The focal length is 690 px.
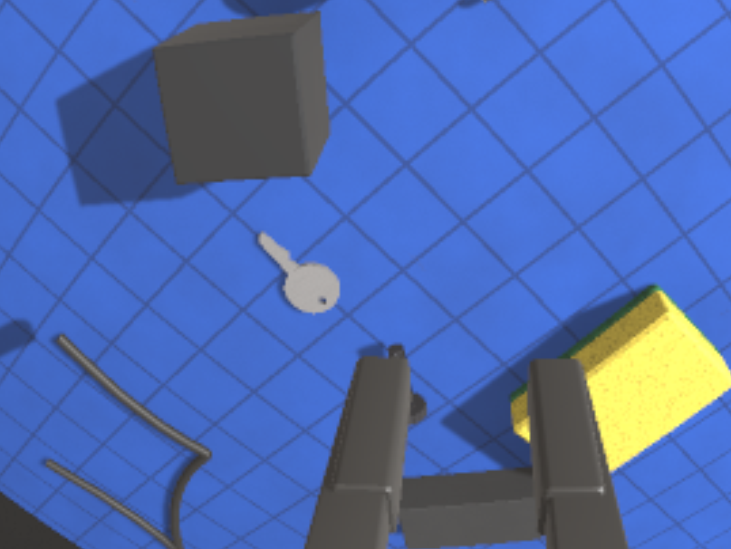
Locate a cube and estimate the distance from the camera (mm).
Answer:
(245, 99), 223 mm

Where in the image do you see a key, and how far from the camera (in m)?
(305, 278), 0.312 m

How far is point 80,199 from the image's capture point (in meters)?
0.305

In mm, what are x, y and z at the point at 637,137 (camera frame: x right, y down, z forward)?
(112, -58, 266)

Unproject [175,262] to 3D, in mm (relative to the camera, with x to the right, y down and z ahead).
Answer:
(-90, -6, 317)

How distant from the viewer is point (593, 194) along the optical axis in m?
0.281

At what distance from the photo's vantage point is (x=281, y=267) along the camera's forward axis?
1.028 ft

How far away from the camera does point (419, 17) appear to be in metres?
0.252

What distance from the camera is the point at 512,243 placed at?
29.6cm

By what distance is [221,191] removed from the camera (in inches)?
11.69

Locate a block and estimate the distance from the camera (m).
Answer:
[468, 509], 0.350 m

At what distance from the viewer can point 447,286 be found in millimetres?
311

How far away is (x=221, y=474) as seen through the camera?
388 millimetres

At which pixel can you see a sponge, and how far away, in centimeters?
[642,373], 29.2 centimeters
